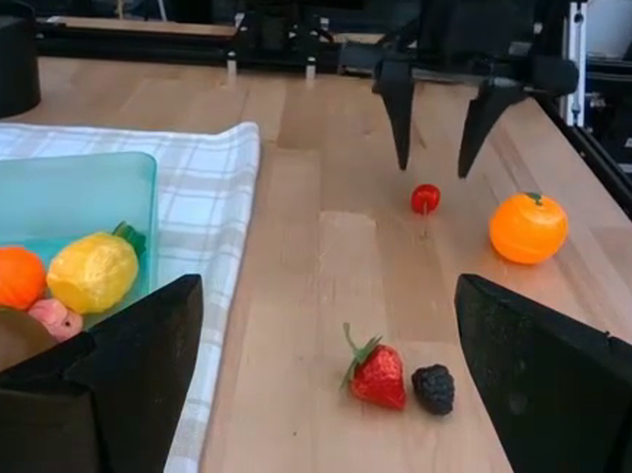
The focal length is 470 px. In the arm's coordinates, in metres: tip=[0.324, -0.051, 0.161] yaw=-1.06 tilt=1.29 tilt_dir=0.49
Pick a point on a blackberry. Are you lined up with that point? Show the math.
Blackberry: pixel (431, 379)
Going straight down, the gripper lands: below the image
Gap right in the image ~ 0.084 m
Gap up in the image ~ 0.085 m
Image right, in the arm's axes = (cos(yaw), sin(yaw)) = (cos(-1.06), sin(-1.06)) = (0.489, -0.872)
Image up, in the arm's axes = (-sin(yaw), cos(yaw)) = (0.872, 0.489)
Move = gap right * image right + gap up * image up = 0.084 * (0.489, -0.872) + 0.085 * (0.872, 0.489) = (0.115, -0.032) m
Target = tip + move = (0.324, -0.051) + (0.115, -0.032) = (0.439, -0.083) m
Distance to move = sqrt(0.115**2 + (-0.032)**2) = 0.119 m
Lined up (within 0.02 m)? 0.119 >= 0.02, so no
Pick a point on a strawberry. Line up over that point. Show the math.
Strawberry: pixel (373, 378)
Going straight down, the gripper lands: below the image
Gap right in the image ~ 0.049 m
Gap up in the image ~ 0.080 m
Image right, in the arm's axes = (cos(yaw), sin(yaw)) = (cos(-1.06), sin(-1.06)) = (0.489, -0.872)
Image up, in the arm's axes = (-sin(yaw), cos(yaw)) = (0.872, 0.489)
Move = gap right * image right + gap up * image up = 0.049 * (0.489, -0.872) + 0.080 * (0.872, 0.489) = (0.094, -0.004) m
Target = tip + move = (0.324, -0.051) + (0.094, -0.004) = (0.418, -0.055) m
Distance to move = sqrt(0.094**2 + (-0.004)**2) = 0.094 m
Already lined up (within 0.02 m)? 0.094 >= 0.02, so no
